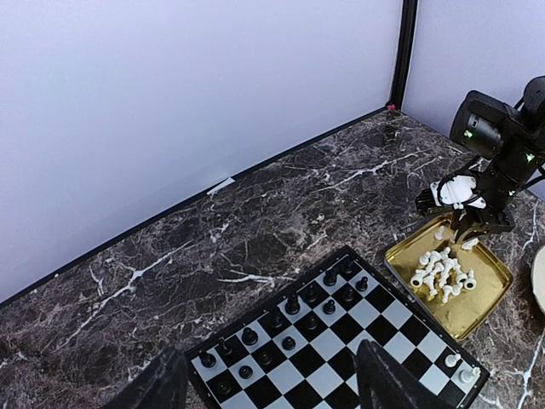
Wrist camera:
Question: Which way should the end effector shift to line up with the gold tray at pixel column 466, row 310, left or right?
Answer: Right for the gold tray at pixel column 466, row 310.

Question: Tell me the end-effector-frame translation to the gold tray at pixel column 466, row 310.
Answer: Measured from the fingertips in the gripper's own frame, the gold tray at pixel column 466, row 310 lies 0.282 meters right, 0.183 meters down and 0.180 meters forward.

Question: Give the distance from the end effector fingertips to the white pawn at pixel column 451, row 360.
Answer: 0.314 meters from the fingertips.

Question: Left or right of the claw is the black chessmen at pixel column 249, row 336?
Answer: Confirmed: left.

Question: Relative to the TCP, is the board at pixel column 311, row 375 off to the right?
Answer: Yes

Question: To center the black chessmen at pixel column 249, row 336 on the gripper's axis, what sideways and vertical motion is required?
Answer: The gripper should go 0.022 meters left and 0.178 meters down.

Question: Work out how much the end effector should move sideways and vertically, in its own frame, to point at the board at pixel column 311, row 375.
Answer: To line the gripper up with the board at pixel column 311, row 375 in its own frame, it should move 0.049 meters right and 0.205 meters down.

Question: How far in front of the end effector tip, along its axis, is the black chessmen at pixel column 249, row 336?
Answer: About 0.162 meters along the axis.

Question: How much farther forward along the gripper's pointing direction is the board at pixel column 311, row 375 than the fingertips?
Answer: The board at pixel column 311, row 375 is 0.124 meters ahead.

